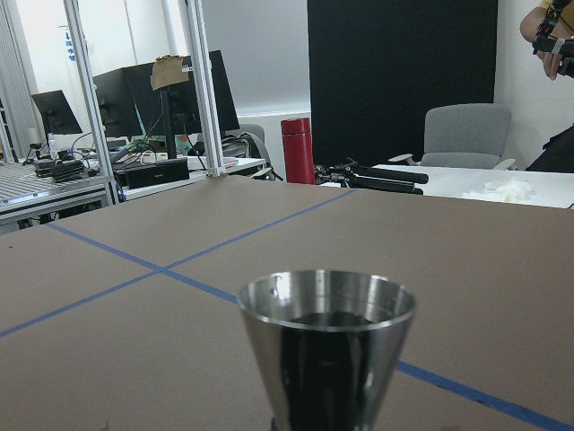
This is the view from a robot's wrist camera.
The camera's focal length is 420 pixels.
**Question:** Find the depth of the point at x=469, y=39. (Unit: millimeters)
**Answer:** 2142 mm

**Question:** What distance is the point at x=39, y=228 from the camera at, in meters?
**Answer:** 0.715 m

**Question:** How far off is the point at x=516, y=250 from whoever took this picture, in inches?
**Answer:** 17.0 in

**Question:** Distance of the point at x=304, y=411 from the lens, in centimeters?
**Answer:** 18.0 cm

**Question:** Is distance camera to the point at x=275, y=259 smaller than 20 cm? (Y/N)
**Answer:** N

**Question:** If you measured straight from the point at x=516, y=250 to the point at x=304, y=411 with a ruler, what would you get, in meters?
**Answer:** 0.345 m

